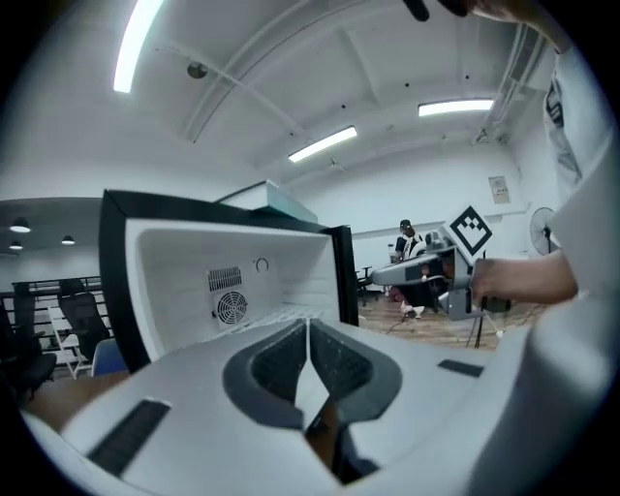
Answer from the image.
Does point <371, 259> appear deeper in the image than point <308, 136>? Reply YES or NO.
YES
Roughly how far is point <371, 259> from point <308, 136> in the actual scene? Roughly is fine.
Roughly 2.8 m
What's the depth of point <406, 317> in this frame? Roughly is fine.
Roughly 1.8 m
Can you tell how far point <322, 164> is from the camera? Roughly is fine.
Roughly 3.1 m
How far away does point <262, 127> sit from the point where this was shot? Roughly is fine.
Roughly 2.1 m
Has point <320, 170> got more than 1 m of space between it and the camera? Reply YES or NO.
YES
